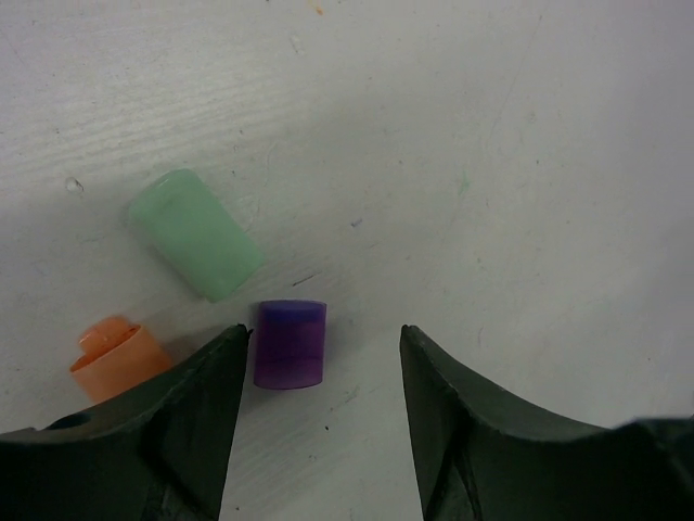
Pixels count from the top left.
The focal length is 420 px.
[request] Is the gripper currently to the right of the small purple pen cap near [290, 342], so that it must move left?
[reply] Yes
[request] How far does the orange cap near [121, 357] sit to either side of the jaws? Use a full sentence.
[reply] Relative to the jaws, the side-to-side position of the orange cap near [121, 357] is 6.0 centimeters to the left.
